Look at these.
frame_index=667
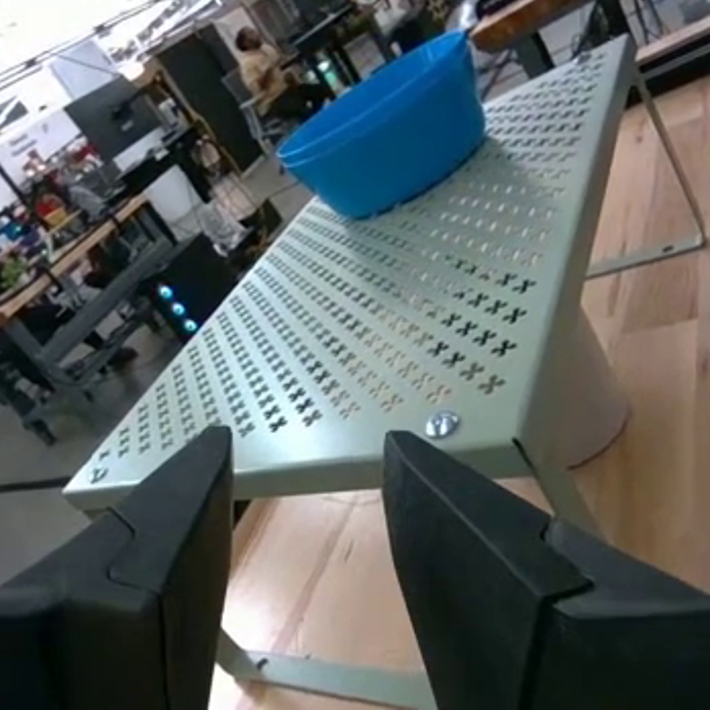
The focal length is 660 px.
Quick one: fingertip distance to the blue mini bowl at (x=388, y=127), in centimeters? 25.8 centimetres.
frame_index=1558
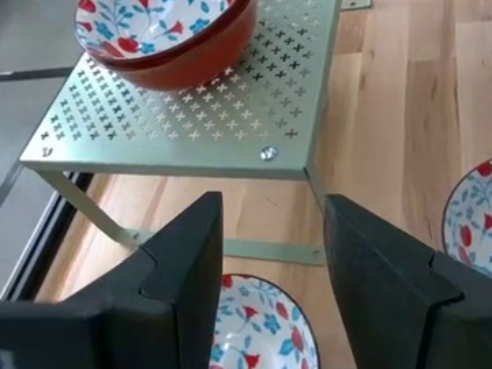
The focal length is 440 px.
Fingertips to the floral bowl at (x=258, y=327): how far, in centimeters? 21.9 centimetres.
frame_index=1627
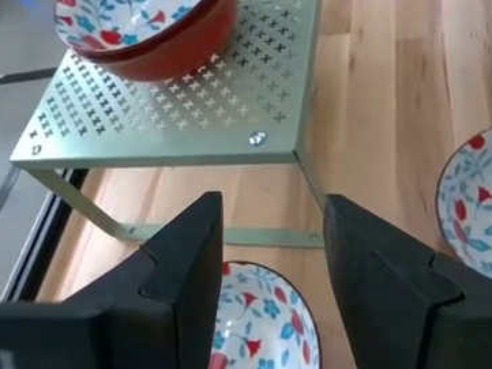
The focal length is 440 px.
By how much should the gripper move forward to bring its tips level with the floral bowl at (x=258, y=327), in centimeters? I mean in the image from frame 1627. 14.5 centimetres.
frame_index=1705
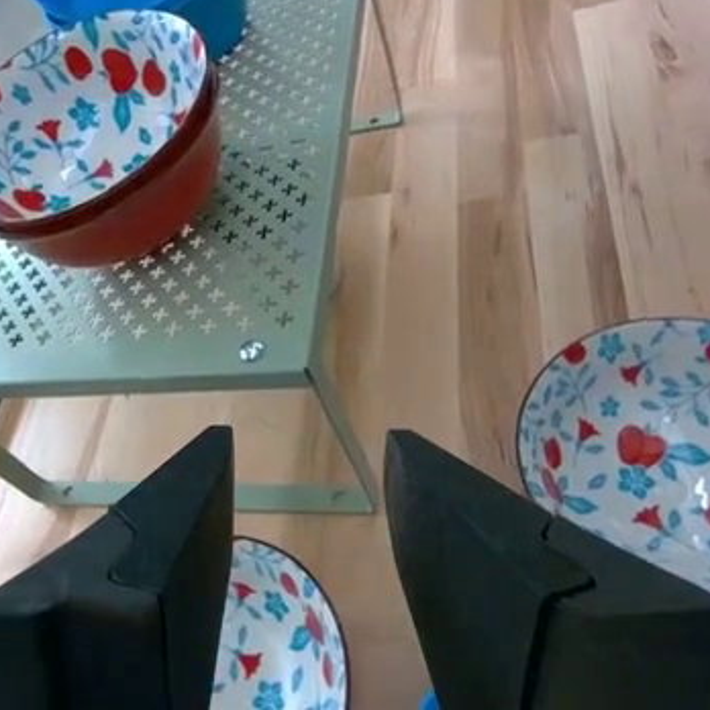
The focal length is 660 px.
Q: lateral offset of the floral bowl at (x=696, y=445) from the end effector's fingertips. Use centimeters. 17.8 centimetres right.
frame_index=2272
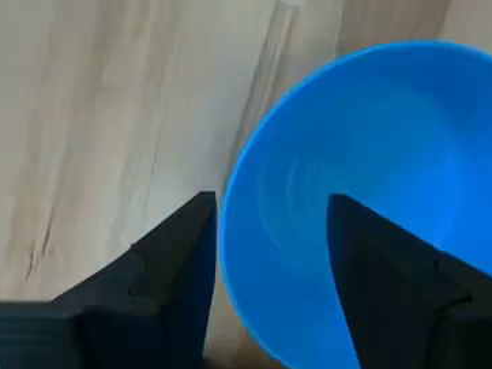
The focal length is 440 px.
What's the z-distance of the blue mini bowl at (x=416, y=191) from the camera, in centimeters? 17.9 centimetres.
